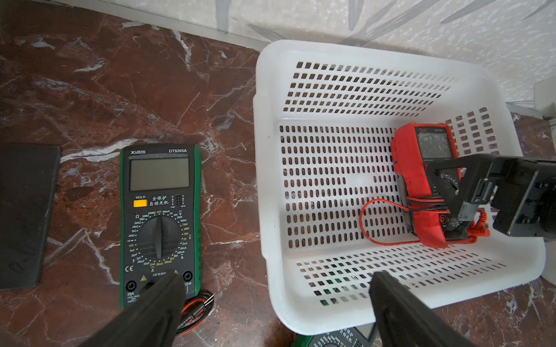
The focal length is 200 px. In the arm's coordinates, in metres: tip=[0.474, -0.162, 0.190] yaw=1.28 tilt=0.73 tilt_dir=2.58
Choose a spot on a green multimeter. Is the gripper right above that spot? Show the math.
Green multimeter: pixel (159, 168)
Spot straight below the gripper: (245, 244)
Error right in the picture ≈ -0.108 m
Error up in the picture ≈ 0.086 m
Picture right, in the arm's axes = (cos(yaw), sin(yaw)) = (cos(1.28), sin(1.28)) = (0.287, 0.958)
Picture up, in the arm's axes = (-sin(yaw), cos(yaw)) = (-0.958, 0.287)
Move = error right × picture right + error up × picture up = -0.108 × (0.287, 0.958) + 0.086 × (-0.958, 0.287) = (-0.113, -0.079) m
Goal = tip + move = (0.474, -0.162) + (-0.113, -0.079) = (0.361, -0.241) m
Distance to move = √((-0.113)² + (-0.079)²) = 0.138 m
Lined up (within 0.02 m)? 0.138 ≥ 0.02, so no
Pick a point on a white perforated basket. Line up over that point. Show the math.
White perforated basket: pixel (336, 95)
Spot straight below the gripper: (245, 244)
Error right in the picture ≈ 0.119 m
Error up in the picture ≈ 0.193 m
Picture right, in the arm's axes = (cos(yaw), sin(yaw)) = (cos(1.28), sin(1.28)) = (0.287, 0.958)
Picture up, in the arm's axes = (-sin(yaw), cos(yaw)) = (-0.958, 0.287)
Move = error right × picture right + error up × picture up = 0.119 × (0.287, 0.958) + 0.193 × (-0.958, 0.287) = (-0.151, 0.169) m
Goal = tip + move = (0.474, -0.162) + (-0.151, 0.169) = (0.323, 0.007) m
Distance to move = √((-0.151)² + 0.169²) = 0.227 m
Already lined up (within 0.02 m)? 0.227 ≥ 0.02, so no
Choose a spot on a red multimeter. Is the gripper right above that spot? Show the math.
Red multimeter: pixel (421, 142)
Spot straight below the gripper: (245, 244)
Error right in the picture ≈ 0.251 m
Error up in the picture ≈ 0.136 m
Picture right, in the arm's axes = (cos(yaw), sin(yaw)) = (cos(1.28), sin(1.28)) = (0.287, 0.958)
Picture up, in the arm's axes = (-sin(yaw), cos(yaw)) = (-0.958, 0.287)
Move = error right × picture right + error up × picture up = 0.251 × (0.287, 0.958) + 0.136 × (-0.958, 0.287) = (-0.058, 0.279) m
Goal = tip + move = (0.474, -0.162) + (-0.058, 0.279) = (0.416, 0.117) m
Distance to move = √((-0.058)² + 0.279²) = 0.285 m
Lined up (within 0.02 m)? 0.285 ≥ 0.02, so no
